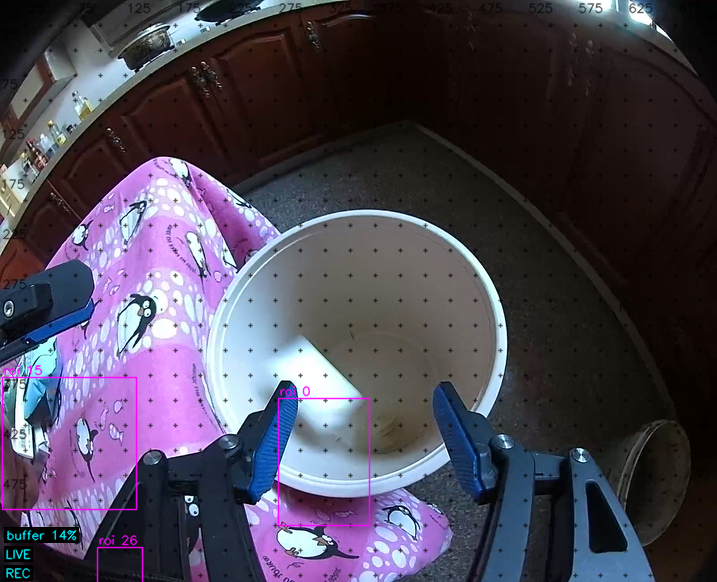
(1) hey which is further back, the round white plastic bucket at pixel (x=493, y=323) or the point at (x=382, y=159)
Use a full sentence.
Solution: Looking at the round white plastic bucket at pixel (x=493, y=323) and the point at (x=382, y=159), the one further back is the point at (x=382, y=159).
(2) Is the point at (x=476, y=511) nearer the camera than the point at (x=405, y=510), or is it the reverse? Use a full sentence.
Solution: Of the point at (x=476, y=511) and the point at (x=405, y=510), the lower depth value goes to the point at (x=405, y=510).
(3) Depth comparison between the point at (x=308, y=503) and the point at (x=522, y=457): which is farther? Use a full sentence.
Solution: Depth comparison of the point at (x=308, y=503) and the point at (x=522, y=457): the farther is the point at (x=308, y=503).
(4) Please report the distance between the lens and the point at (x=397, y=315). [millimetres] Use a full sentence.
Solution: The camera is separated from the point at (x=397, y=315) by 399 mm.
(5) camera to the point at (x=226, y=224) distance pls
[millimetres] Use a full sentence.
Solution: The range from the camera to the point at (x=226, y=224) is 339 mm.
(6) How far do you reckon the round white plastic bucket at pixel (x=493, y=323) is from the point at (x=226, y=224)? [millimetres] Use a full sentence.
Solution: The segment joining the round white plastic bucket at pixel (x=493, y=323) and the point at (x=226, y=224) has a length of 351 mm.
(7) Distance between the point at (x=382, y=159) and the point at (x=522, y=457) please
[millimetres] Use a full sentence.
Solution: From the point at (x=382, y=159) to the point at (x=522, y=457) it is 1245 mm.
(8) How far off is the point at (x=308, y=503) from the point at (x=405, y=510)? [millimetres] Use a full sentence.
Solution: In the real scene, the point at (x=405, y=510) and the point at (x=308, y=503) are separated by 126 mm, point to point.
